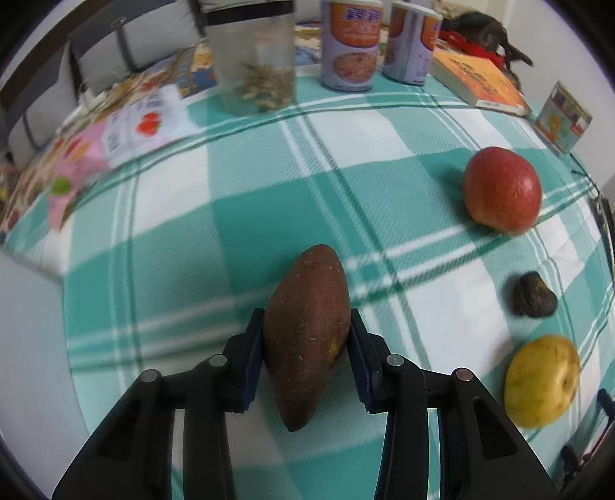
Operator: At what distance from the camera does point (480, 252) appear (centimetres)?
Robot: 13.9
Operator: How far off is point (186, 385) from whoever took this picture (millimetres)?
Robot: 65
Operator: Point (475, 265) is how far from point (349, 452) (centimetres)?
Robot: 14.5
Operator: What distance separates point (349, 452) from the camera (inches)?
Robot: 3.8
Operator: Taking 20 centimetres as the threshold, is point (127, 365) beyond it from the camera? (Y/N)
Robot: N
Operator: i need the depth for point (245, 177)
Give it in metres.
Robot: 0.169
